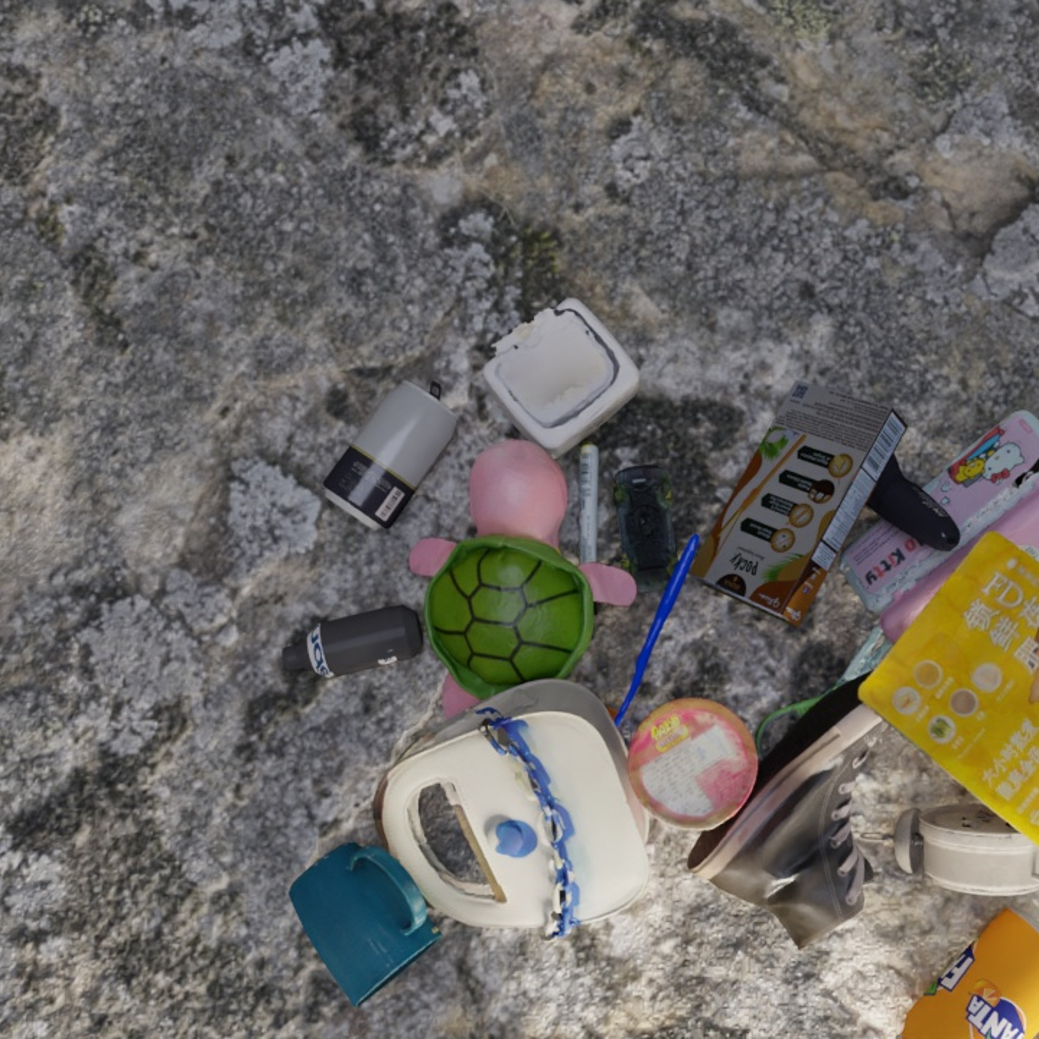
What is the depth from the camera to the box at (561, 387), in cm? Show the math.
Opposite edges: (509, 417), (610, 333)
Physical size parallel to the image plane ~ 10.8 cm
Size in pixels = sqrt((610 - 509)**2 + (417 - 333)**2) = 131 px
Focal length ~ 1320 px
Depth = focal length * physical size / size in pixels = 1320 * 10.8 / 131 = 108.8 cm
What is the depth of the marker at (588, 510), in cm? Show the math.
Opposite edges: (588, 442), (588, 563)
Physical size parallel to the image plane ~ 10.1 cm
Size in pixels = 563 - 442 = 121 px
Depth = focal length * physical size / size in pixels = 1320 * 10.1 / 121 = 110.2 cm
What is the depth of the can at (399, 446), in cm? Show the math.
Opposite edges: (439, 387), (349, 514)
Physical size parallel to the image plane ~ 12.7 cm
Size in pixels = sqrt((439 - 349)**2 + (514 - 387)**2) = 156 px
Depth = focal length * physical size / size in pixels = 1320 * 12.7 / 156 = 107.5 cm
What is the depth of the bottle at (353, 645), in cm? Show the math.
Opposite edges: (282, 660), (422, 629)
Physical size parallel to the image plane ~ 11.6 cm
Size in pixels = sqrt((422 - 282)**2 + (660 - 629)**2) = 143 px
Depth = focal length * physical size / size in pixels = 1320 * 11.6 / 143 = 107.1 cm
